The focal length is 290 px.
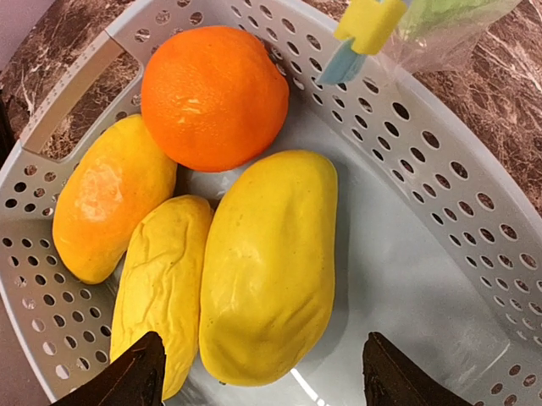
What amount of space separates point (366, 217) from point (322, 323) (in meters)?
0.065

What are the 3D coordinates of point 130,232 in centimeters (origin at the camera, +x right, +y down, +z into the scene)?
(-7.4, 1.6, 15.1)

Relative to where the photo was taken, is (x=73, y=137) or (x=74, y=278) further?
(x=74, y=278)

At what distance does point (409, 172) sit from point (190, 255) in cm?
10.9

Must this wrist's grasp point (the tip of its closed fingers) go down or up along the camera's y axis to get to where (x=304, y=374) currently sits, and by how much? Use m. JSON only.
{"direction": "down", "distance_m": 0.048}

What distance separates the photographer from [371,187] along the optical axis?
15.6 centimetres

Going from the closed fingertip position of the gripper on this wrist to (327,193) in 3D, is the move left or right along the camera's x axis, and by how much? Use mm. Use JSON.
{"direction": "right", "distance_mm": 28}

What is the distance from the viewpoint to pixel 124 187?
0.461ft

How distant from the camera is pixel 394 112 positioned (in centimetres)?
9.7

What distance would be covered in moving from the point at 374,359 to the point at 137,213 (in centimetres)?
13.2

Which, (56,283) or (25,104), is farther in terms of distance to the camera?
(25,104)

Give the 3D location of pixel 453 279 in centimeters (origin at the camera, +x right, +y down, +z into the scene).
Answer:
(10.9, 4.3, 13.8)

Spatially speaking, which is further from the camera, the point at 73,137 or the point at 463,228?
the point at 73,137

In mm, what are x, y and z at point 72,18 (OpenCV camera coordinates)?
(-251, -244, 269)

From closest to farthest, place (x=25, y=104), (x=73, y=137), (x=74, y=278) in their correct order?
1. (x=73, y=137)
2. (x=74, y=278)
3. (x=25, y=104)

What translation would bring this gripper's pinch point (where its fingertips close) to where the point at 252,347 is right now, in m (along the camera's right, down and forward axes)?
(-0.005, 0.008, 0.017)

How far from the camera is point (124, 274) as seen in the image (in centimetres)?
13.4

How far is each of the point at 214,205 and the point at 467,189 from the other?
0.448ft

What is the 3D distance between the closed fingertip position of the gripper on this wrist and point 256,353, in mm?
21

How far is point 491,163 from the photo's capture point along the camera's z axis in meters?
0.071

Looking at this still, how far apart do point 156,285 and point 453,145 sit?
0.135 metres

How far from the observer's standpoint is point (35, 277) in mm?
138

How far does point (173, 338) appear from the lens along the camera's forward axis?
0.125 metres

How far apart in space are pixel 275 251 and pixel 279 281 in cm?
1.2

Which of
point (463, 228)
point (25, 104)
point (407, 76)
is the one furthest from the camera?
point (25, 104)

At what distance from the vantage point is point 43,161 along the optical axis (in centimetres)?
13.8

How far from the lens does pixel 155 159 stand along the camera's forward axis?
146mm
